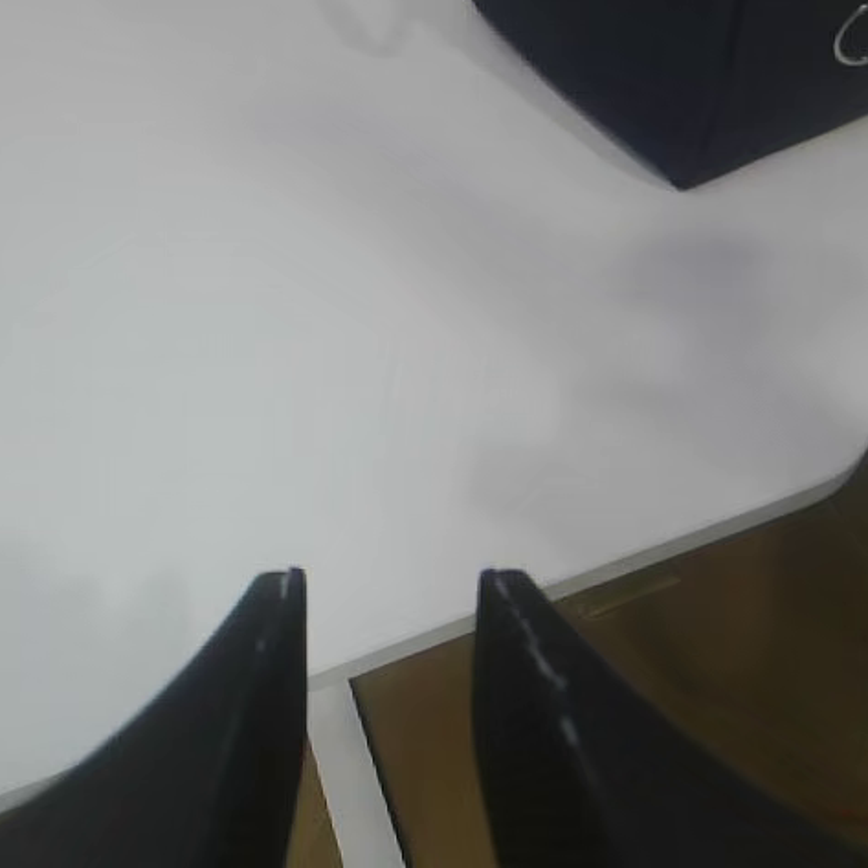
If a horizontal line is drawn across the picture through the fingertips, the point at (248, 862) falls below it.
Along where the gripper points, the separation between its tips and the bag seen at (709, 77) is 314 millimeters.
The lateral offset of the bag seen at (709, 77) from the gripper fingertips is 139 millimeters to the right.
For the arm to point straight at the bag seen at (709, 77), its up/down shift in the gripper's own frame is 64 millimeters up.
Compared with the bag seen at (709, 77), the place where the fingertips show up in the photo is lower.
